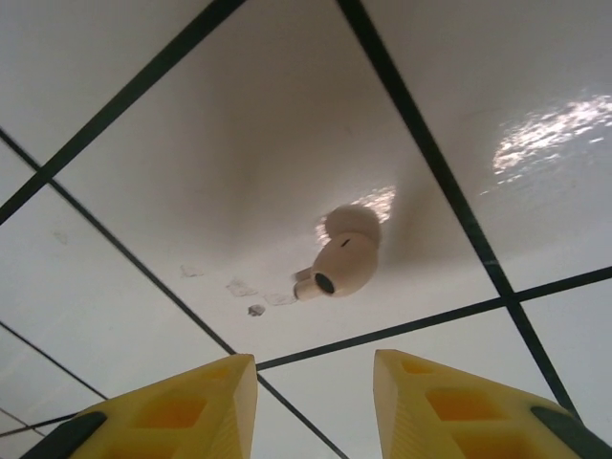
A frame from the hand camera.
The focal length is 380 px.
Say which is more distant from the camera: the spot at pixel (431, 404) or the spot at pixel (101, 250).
the spot at pixel (101, 250)

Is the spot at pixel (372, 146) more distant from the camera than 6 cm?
yes

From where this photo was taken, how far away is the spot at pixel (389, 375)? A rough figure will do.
~8 cm

